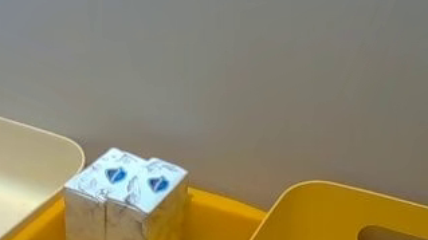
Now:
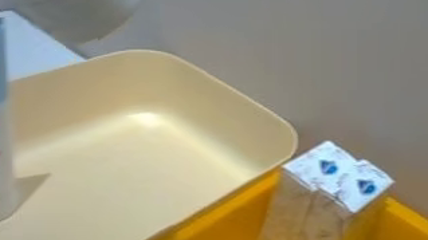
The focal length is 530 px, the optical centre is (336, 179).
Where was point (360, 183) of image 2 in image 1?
[151, 181]
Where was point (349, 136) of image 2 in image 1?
[136, 138]
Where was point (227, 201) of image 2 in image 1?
[12, 237]
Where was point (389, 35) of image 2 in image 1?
[141, 28]
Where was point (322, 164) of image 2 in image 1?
[109, 173]
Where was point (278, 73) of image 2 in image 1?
[44, 90]
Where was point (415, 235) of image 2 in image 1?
[225, 218]
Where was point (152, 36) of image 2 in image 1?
out of view
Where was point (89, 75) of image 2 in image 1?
out of view
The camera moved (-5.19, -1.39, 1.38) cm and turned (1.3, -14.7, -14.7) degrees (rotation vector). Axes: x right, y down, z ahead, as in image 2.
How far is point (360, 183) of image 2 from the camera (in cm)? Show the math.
Same point in image 1: (151, 181)
Lens distortion: small
With the camera's turn undone = (151, 181) rotated by (-1.3, 14.7, 14.7) degrees = (296, 165)
Shift in x = 296 - 360 = -64 px
Pixels from centre = 296 - 336 = -40 px
Depth = (focal length × move right - pixels from centre × move ahead) / shift = (530 × (-5.19) - (-40) × 1.38) / (-64) = (-2750.7 - (-55.2)) / (-64) = -2695.5 / (-64) = 42.1 cm
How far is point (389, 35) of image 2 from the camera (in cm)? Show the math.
Same point in image 1: (141, 28)
Lens distortion: small
With the camera's turn undone = (141, 28) rotated by (-1.3, 14.7, 14.7) degrees = (324, 23)
Shift in x = 324 - 389 = -65 px
Pixels from centre = 324 - 336 = -12 px
Depth = (focal length × move right - pixels from centre × move ahead) / shift = (530 × (-5.19) - (-12) × 1.38) / (-65) = (-2750.7 - (-16.56)) / (-65) = -2734.14 / (-65) = 42.1 cm
